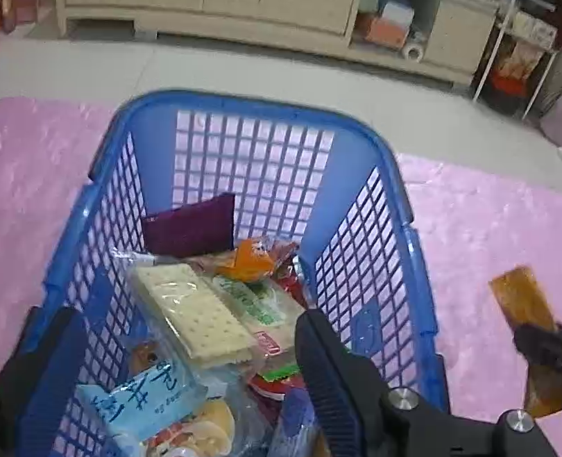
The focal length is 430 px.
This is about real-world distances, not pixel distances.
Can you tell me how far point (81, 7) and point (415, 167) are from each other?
57.39 inches

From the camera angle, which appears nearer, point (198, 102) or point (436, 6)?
point (198, 102)

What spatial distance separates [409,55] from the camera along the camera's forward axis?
5.164 feet

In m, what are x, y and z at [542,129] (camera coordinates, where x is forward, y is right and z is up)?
(1.656, 1.233, 0.414)

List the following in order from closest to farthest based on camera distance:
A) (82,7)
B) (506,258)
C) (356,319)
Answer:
(356,319) → (506,258) → (82,7)

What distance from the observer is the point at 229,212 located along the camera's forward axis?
0.327m

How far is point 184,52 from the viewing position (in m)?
1.444

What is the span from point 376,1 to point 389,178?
147.8cm

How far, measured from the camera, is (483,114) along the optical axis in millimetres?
1619

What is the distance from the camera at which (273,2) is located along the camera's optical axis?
4.570 ft

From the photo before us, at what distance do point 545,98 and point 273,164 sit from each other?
188.7cm

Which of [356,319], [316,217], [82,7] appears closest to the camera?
[356,319]

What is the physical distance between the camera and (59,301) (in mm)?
159

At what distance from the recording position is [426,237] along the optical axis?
41.5 cm

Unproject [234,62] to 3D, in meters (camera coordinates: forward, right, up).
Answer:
(1.452, -0.151, 0.597)

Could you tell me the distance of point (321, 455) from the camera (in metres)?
0.206

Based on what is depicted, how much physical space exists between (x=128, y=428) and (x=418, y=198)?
37.7 centimetres

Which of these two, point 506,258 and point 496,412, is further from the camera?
point 506,258

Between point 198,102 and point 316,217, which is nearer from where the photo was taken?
point 198,102

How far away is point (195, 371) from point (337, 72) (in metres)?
1.521

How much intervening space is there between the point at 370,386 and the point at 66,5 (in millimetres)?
1729

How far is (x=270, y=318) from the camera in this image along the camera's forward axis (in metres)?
0.267

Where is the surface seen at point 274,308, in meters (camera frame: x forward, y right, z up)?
(0.276, -0.003, -0.052)
